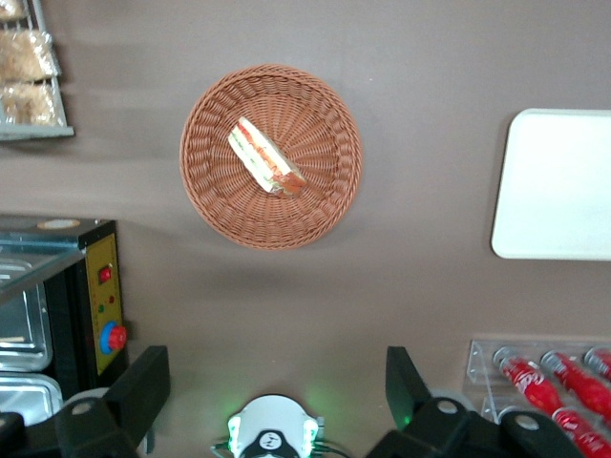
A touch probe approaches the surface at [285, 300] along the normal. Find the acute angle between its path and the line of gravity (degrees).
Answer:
0
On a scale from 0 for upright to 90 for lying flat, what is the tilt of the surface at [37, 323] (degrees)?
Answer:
78
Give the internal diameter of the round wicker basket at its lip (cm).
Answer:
27.5
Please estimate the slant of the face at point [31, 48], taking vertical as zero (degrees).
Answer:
85
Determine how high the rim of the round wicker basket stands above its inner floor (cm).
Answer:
4.3
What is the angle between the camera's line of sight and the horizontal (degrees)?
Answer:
76
